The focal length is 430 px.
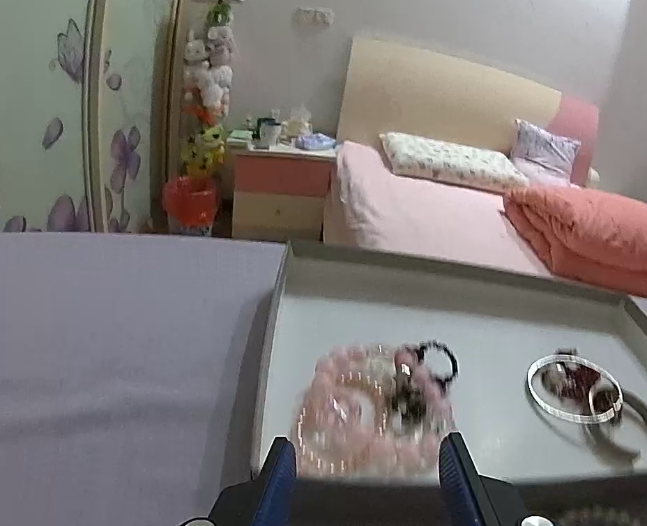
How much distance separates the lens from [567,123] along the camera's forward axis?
2014 millimetres

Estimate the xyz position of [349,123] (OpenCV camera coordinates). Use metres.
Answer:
(0.114, -0.686, 2.027)

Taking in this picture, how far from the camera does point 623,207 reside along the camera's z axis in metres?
1.173

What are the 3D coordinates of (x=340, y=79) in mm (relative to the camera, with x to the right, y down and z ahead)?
(64, -908, 1992)

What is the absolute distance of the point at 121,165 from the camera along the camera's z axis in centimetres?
153.2

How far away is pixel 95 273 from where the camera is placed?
1.031 ft

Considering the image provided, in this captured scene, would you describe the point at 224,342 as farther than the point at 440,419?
Yes

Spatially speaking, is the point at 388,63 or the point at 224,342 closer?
the point at 224,342

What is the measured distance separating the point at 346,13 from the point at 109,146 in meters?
1.237

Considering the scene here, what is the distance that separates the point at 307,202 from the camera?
191.8cm

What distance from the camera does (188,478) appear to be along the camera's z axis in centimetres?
17.1

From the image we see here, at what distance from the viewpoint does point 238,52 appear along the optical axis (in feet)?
6.233

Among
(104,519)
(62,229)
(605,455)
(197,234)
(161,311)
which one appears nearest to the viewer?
(104,519)

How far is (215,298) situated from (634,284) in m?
1.333

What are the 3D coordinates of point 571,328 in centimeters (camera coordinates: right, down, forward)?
(21.3, 5.0, 32.5)

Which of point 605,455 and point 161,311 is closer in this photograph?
point 605,455

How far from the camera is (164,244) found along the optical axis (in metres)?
0.366

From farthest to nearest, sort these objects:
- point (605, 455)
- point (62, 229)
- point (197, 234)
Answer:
point (197, 234) > point (62, 229) > point (605, 455)

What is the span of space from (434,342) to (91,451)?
0.689 feet

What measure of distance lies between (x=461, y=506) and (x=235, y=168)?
1889 millimetres

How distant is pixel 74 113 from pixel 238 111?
3.330 ft

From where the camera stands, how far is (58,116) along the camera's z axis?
1.026m

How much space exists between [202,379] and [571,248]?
117.8cm
